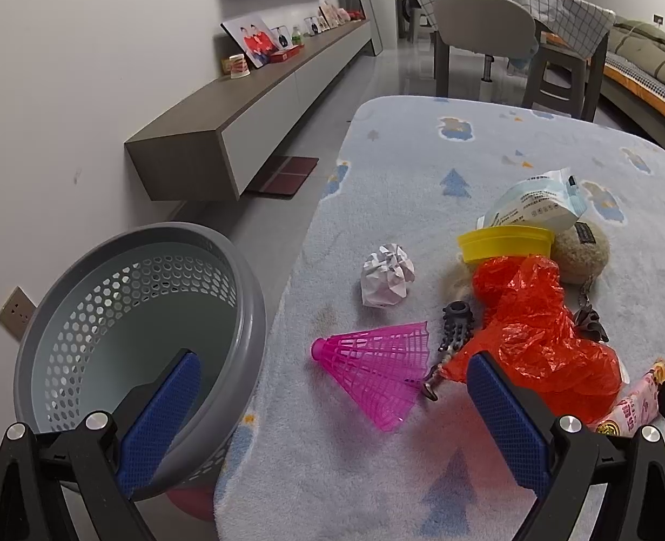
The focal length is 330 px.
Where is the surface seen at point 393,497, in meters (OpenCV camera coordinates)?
(0.033, 0.126, 0.150)

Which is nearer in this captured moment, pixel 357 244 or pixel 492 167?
pixel 357 244

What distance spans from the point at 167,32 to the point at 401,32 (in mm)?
3426

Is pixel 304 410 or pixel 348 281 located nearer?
pixel 304 410

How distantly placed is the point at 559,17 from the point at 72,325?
1.52 metres

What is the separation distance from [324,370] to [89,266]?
0.933 ft

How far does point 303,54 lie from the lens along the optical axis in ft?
3.86

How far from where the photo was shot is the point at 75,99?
0.53 meters

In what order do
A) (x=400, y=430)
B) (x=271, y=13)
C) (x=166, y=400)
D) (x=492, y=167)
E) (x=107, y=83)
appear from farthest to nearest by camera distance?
(x=271, y=13)
(x=107, y=83)
(x=492, y=167)
(x=400, y=430)
(x=166, y=400)

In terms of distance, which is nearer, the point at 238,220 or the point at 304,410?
the point at 304,410

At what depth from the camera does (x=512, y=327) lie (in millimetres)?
152

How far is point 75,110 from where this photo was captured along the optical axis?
21.32 inches

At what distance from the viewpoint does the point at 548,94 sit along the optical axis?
4.032 feet

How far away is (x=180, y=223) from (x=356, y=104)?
5.522 ft

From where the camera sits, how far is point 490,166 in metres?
0.36

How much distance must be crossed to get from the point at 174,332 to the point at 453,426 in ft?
1.11

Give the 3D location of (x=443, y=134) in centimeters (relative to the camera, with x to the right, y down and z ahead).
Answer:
(15.7, -19.0, 42.3)

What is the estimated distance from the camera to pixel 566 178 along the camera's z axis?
20.9 centimetres

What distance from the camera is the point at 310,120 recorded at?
61.57 inches

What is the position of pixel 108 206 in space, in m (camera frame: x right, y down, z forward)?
(-0.589, -0.161, 0.715)

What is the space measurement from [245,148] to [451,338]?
0.77 metres

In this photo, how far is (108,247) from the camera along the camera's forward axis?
30.2 centimetres

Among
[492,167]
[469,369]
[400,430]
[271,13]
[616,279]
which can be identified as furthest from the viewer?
[271,13]
